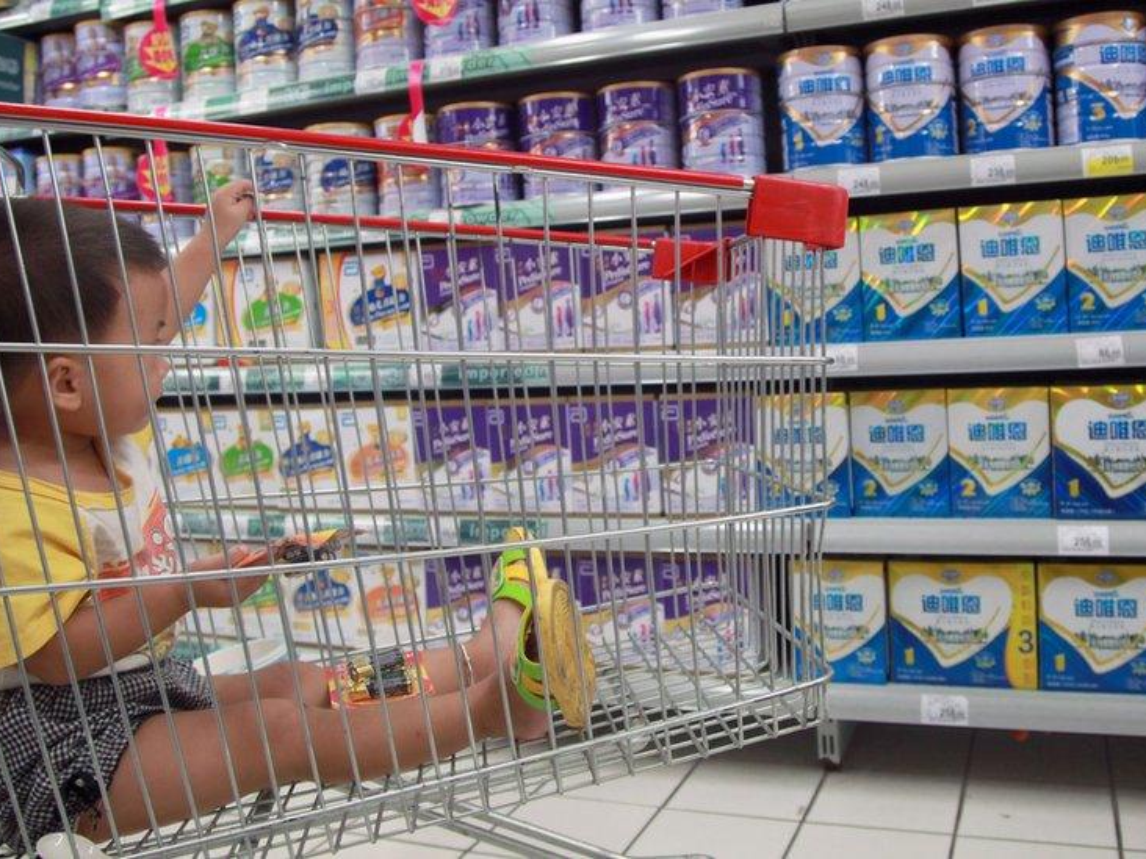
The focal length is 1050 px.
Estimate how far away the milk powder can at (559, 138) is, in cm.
212.5
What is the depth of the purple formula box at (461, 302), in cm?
214.3
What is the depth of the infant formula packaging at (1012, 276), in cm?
184.5
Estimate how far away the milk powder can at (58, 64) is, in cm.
277.3
